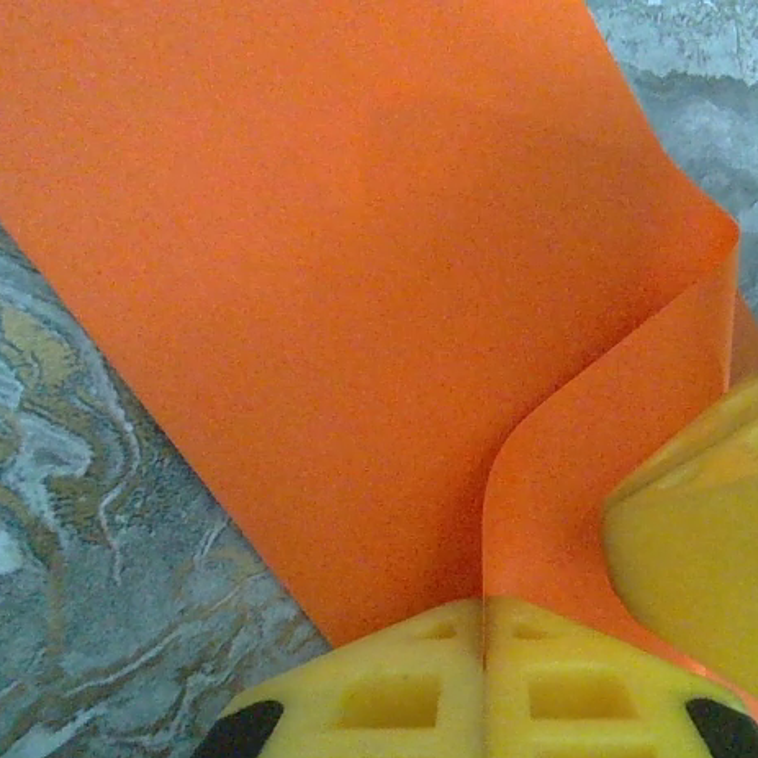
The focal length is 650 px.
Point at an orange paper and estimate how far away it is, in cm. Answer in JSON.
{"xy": [388, 249], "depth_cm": 9.3}
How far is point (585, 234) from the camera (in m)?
0.108
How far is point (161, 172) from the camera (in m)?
0.081
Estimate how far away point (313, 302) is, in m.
0.088
